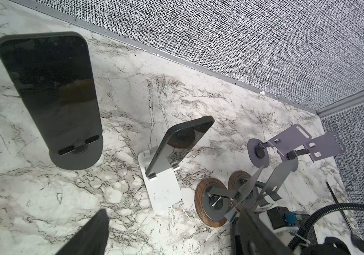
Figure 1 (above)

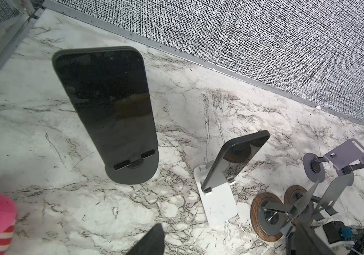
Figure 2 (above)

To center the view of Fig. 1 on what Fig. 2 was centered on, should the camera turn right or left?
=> Left.
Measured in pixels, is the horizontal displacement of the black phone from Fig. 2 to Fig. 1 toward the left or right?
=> Left.
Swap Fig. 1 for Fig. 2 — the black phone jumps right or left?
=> Right.
